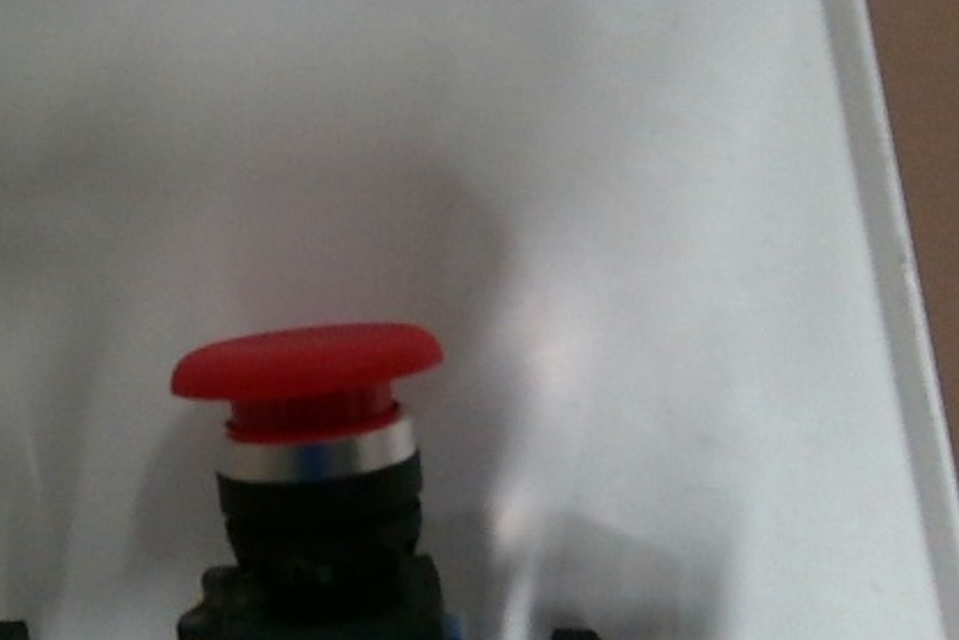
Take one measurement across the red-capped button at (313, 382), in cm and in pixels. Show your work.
Actual size ≈ 3.4 cm
Edge pixels: (182, 396), (415, 372)
Size in the image = √((415 - 182)² + (396 - 372)²) = 234 px
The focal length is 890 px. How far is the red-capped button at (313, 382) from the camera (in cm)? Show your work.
Distance = focal length · actual size / size in the image = 890 · 3.4 / 234 = 12.9 cm
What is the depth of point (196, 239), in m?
0.155
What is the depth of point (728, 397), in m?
0.154
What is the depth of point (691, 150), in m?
0.154
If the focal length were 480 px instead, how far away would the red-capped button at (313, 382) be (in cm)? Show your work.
Distance = focal length · actual size / size in the image = 480 · 3.4 / 234 = 7.0 cm
